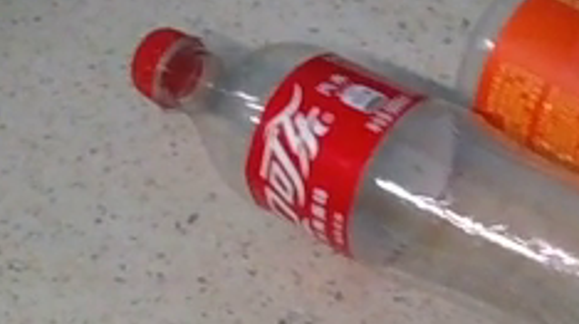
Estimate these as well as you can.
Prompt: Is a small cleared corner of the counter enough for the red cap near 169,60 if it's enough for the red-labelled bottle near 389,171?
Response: Yes

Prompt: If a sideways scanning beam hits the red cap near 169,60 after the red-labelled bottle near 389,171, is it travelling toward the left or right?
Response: Left

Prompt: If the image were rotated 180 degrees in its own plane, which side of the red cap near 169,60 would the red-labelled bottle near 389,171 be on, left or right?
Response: Left

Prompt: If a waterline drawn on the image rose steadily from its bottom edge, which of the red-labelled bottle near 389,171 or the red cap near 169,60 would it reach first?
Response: The red-labelled bottle

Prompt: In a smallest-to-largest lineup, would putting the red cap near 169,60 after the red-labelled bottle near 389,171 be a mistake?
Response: Yes

